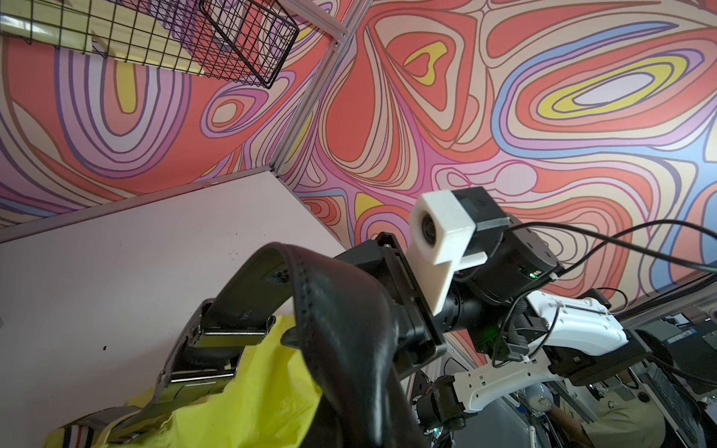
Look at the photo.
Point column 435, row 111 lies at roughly 67.0 cm from the camera.
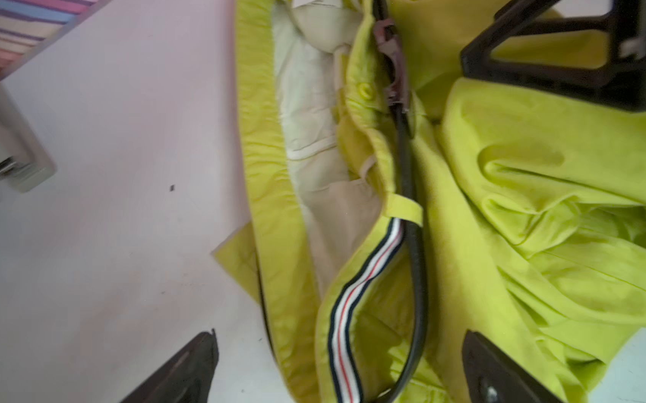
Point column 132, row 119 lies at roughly 27.1 cm from the camera.
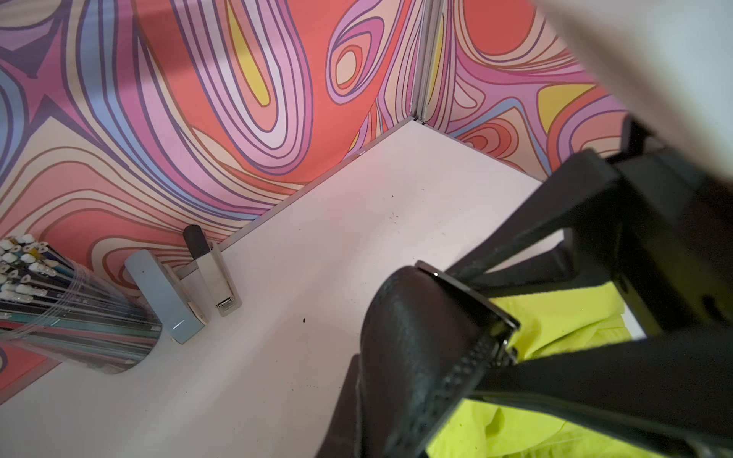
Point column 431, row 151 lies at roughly 66.6 cm from the camera.
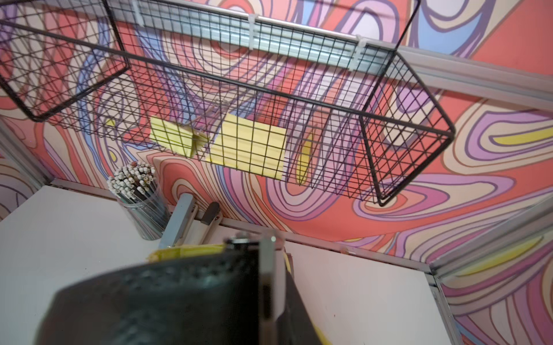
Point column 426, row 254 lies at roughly 55.2 cm from the camera.
